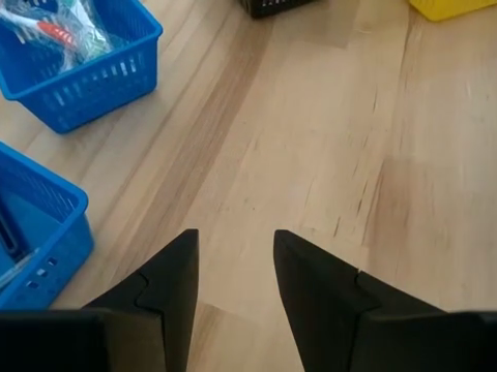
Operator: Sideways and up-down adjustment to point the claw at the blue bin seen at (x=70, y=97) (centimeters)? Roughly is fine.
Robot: It needs 11 centimeters left and 4 centimeters up.
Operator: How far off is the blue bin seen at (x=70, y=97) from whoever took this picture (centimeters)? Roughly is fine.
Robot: 24 centimeters.
